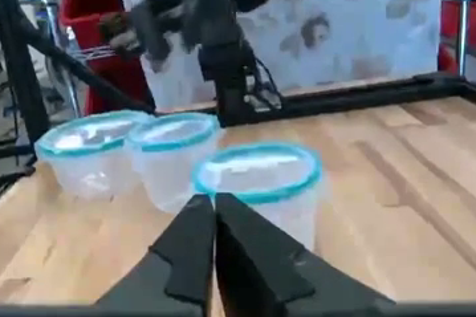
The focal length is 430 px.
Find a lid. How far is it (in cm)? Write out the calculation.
Pixel: (169, 133)
Opposite edges: (130, 143), (217, 121)
Size in the image = √((217 − 130)² + (143 − 121)²) = 90 px
Actual size ≈ 10.3 cm
Distance = focal length × actual size ÷ size in the image = 430 × 10.3 ÷ 90 = 49.2 cm
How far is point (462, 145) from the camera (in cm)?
50.2
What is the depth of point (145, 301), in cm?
5.9
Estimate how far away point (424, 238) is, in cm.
35.6
